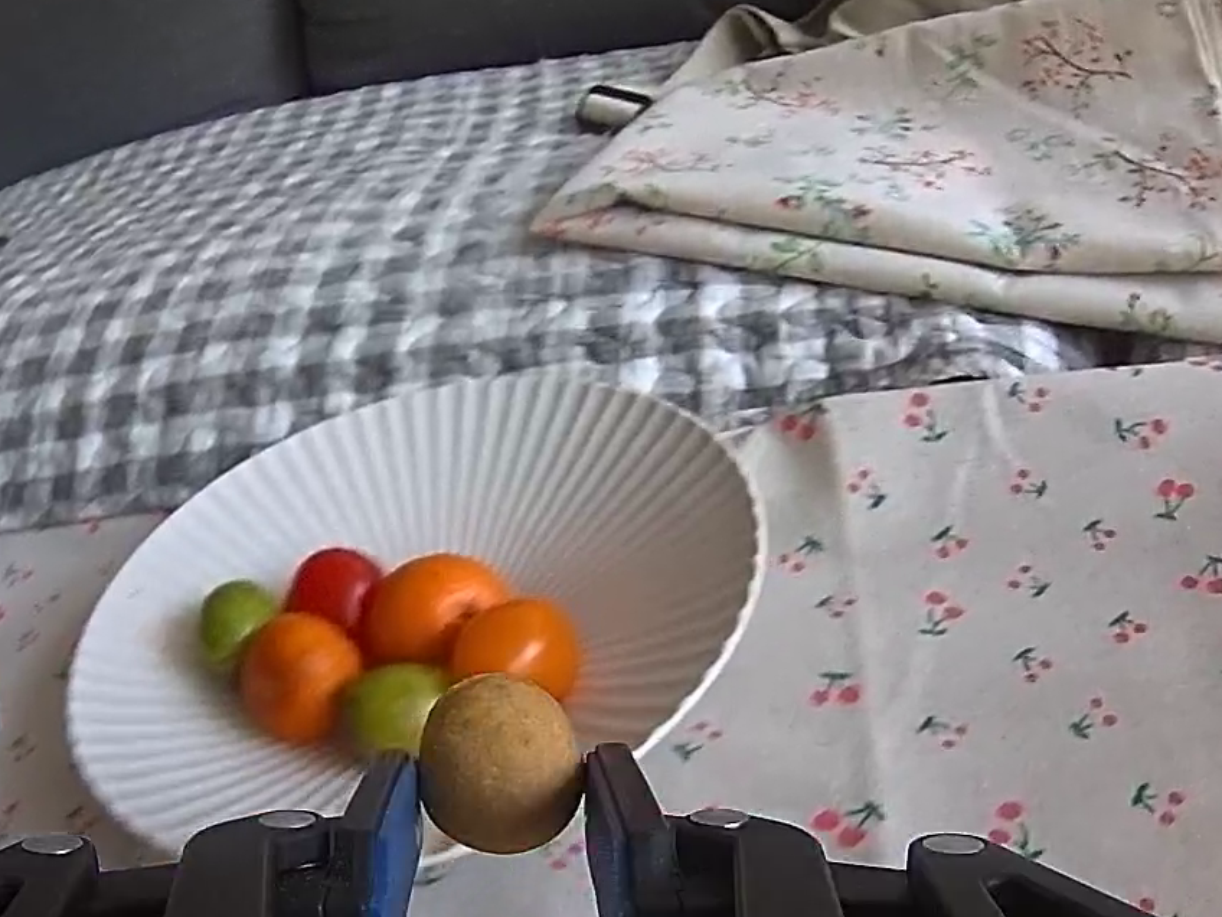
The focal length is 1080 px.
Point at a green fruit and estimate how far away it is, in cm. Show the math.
Location: (237, 607)
Edges: (203, 654), (257, 584)
Size in the image = √((257 - 203)² + (654 - 584)²) = 88 px
Actual size ≈ 2.7 cm
Distance = focal length · actual size / size in the image = 1080 · 2.7 / 88 = 33.1 cm
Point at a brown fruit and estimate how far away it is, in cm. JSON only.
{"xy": [502, 782], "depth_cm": 12.7}
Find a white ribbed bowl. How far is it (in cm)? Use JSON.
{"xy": [605, 502], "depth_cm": 34.8}
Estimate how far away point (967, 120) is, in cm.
45.8
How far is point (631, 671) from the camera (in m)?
0.283
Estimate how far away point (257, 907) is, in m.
0.079
